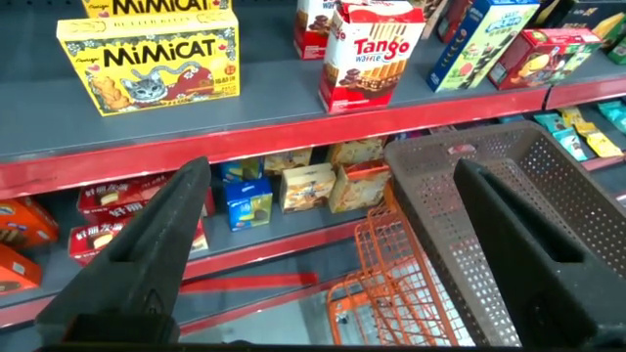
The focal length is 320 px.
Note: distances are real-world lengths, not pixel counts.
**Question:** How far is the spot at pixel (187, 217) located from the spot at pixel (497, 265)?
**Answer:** ~3.8 inches.

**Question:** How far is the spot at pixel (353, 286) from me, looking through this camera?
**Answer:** ~49.3 inches.

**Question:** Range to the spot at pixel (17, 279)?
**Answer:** ~23.7 inches.

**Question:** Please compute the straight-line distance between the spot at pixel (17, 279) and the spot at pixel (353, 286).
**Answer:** ~39.4 inches.

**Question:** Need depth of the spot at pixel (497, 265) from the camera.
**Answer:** ~3.8 inches.

